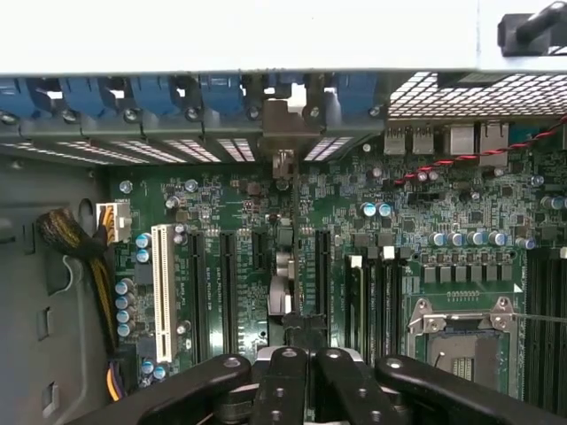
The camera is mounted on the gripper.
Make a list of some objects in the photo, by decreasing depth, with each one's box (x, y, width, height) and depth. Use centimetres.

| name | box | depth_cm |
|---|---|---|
| black memory slot | [375, 259, 16, 99] | 22.8 |
| green motherboard | [110, 142, 457, 256] | 22.5 |
| black memory slot | [220, 231, 18, 122] | 22.3 |
| blue capacitor | [153, 366, 14, 14] | 22.3 |
| blue capacitor | [140, 360, 14, 15] | 22.3 |
| blue capacitor | [378, 203, 14, 14] | 22.2 |
| black memory slot | [252, 229, 17, 42] | 22.1 |
| black memory slot | [188, 232, 22, 130] | 22.1 |
| black memory slot | [315, 230, 16, 114] | 22.0 |
| blue capacitor | [115, 278, 18, 17] | 22.0 |
| blue capacitor | [136, 249, 15, 15] | 21.9 |
| blue capacitor | [136, 233, 15, 16] | 21.8 |
| white expansion slot | [151, 225, 26, 138] | 21.2 |
| white power connector | [96, 202, 36, 41] | 21.0 |
| black power cable bundle | [37, 208, 81, 148] | 15.6 |
| blue plastic clip | [337, 73, 41, 43] | 10.5 |
| blue plastic clip | [199, 75, 45, 40] | 10.4 |
| blue plastic clip | [130, 75, 52, 41] | 10.4 |
| blue plastic clip | [59, 77, 58, 42] | 10.3 |
| blue plastic clip | [0, 78, 52, 41] | 10.2 |

